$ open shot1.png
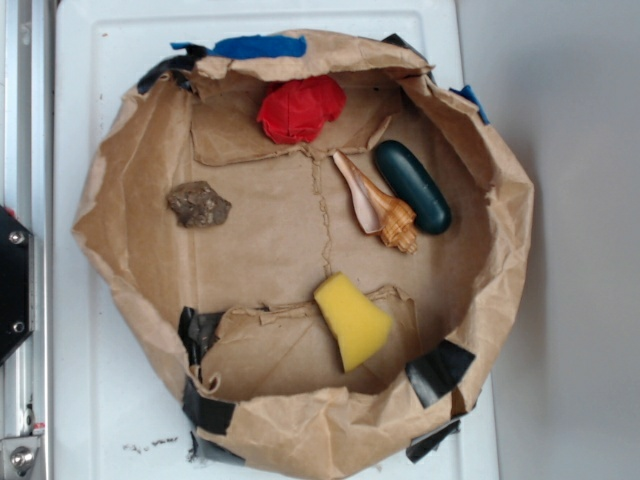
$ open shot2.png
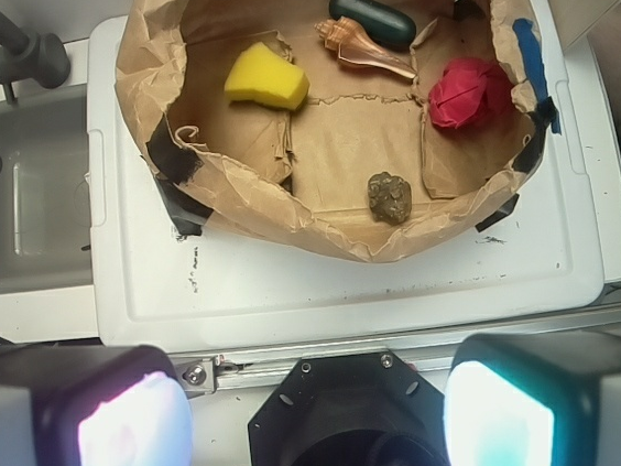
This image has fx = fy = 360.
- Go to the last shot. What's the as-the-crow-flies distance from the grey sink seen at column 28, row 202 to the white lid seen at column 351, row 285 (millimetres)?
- 360 millimeters.
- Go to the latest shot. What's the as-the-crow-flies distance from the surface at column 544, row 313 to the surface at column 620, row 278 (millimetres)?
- 75 millimeters.
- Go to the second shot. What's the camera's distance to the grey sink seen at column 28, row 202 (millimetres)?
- 373 millimeters.
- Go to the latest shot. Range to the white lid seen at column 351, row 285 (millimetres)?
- 286 millimeters.
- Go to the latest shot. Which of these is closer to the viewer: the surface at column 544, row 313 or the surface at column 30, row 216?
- The surface at column 544, row 313.
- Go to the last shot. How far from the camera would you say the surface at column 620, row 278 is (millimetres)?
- 287 millimeters.
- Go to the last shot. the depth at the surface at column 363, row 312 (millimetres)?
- 283 millimeters.
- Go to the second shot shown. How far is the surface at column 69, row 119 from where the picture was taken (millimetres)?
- 347 millimeters.
